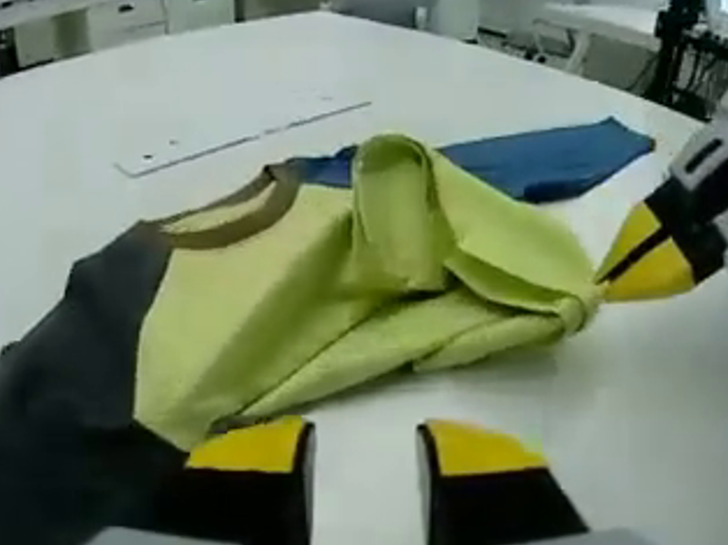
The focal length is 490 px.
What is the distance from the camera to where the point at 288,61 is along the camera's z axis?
68.9cm

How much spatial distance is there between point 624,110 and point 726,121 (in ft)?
1.652

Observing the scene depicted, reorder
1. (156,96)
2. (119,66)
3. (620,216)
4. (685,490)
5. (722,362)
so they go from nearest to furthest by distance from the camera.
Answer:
1. (685,490)
2. (722,362)
3. (620,216)
4. (156,96)
5. (119,66)

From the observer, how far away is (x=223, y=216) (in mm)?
328

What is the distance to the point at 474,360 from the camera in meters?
0.260

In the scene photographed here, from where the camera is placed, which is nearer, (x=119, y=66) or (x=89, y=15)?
(x=119, y=66)

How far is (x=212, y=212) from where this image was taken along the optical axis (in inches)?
13.19

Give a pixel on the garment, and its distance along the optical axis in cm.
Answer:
(293, 288), 26.0 cm

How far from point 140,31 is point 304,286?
2239 mm

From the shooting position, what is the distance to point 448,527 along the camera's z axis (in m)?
0.082

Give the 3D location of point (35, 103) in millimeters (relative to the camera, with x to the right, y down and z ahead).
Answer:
(-468, -227, 549)

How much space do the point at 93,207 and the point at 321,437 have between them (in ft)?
0.872

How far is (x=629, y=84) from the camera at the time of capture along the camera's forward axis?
205.2 centimetres

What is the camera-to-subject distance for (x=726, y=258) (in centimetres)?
18.5

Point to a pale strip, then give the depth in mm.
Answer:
(239, 135), 458 mm

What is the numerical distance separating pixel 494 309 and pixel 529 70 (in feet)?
2.095

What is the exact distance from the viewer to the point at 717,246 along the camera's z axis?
0.610 ft

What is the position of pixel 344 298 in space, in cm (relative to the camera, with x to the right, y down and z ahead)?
(-1.1, 1.4, 26.6)

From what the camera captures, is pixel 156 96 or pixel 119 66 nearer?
pixel 156 96
